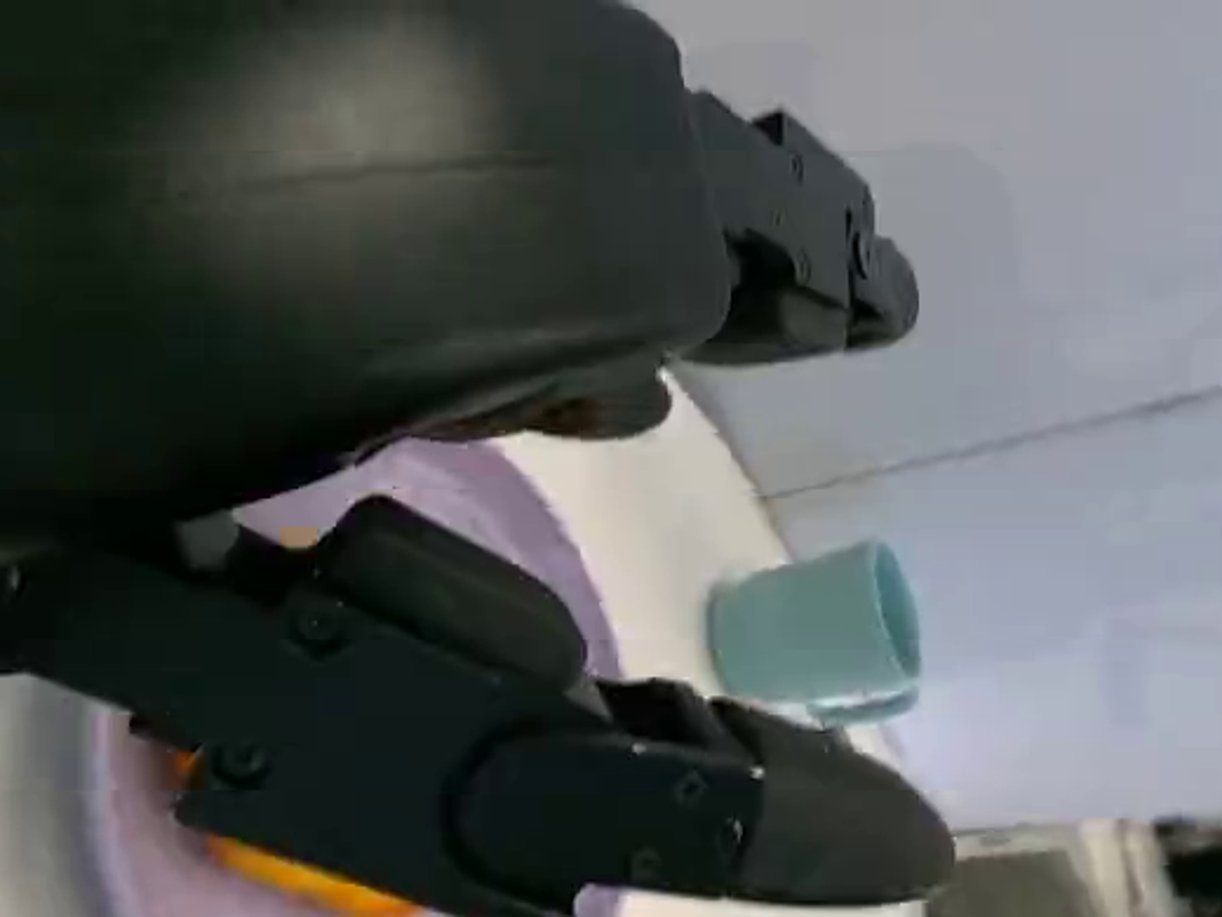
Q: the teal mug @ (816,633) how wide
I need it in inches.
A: Maybe 4.5in.
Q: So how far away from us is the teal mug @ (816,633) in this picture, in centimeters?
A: Looks like 46.3cm.
